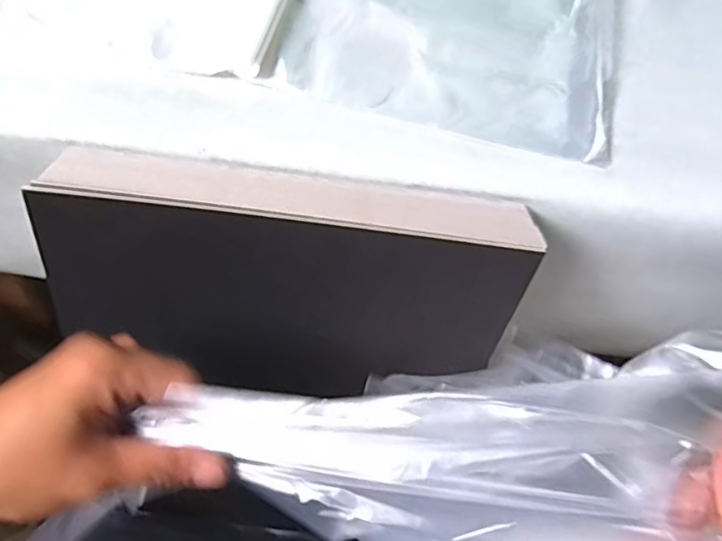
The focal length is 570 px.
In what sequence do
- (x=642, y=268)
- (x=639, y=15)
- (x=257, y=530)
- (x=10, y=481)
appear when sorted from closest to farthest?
(x=10, y=481) < (x=642, y=268) < (x=639, y=15) < (x=257, y=530)

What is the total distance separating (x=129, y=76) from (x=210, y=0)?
9.0cm

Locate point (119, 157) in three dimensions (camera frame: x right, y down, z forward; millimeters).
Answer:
(-131, -62, 290)

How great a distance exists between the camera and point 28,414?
22.2 centimetres

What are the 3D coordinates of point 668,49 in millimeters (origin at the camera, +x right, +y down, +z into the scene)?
(199, -148, 406)

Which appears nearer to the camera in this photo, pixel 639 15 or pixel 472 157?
pixel 472 157

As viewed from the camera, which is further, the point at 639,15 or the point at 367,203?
the point at 639,15

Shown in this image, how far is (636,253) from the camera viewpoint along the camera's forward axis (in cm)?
35.5

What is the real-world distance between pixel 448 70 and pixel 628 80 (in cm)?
11.3

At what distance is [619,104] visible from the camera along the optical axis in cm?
36.3

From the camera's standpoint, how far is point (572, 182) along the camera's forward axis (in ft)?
1.061

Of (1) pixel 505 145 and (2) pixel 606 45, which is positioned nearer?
(1) pixel 505 145

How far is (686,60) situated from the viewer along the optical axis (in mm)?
404

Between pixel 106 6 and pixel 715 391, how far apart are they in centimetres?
37.5

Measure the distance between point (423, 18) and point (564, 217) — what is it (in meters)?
0.162

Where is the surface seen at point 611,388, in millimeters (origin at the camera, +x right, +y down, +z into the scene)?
(91, 43, 237)

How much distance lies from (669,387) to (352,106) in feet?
0.676

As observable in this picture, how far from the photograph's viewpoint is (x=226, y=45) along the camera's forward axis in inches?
13.44

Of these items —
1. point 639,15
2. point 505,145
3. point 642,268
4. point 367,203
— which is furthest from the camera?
point 639,15

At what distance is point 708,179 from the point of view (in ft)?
1.126

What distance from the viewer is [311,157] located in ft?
1.034

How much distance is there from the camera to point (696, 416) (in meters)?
0.228

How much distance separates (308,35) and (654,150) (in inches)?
8.35
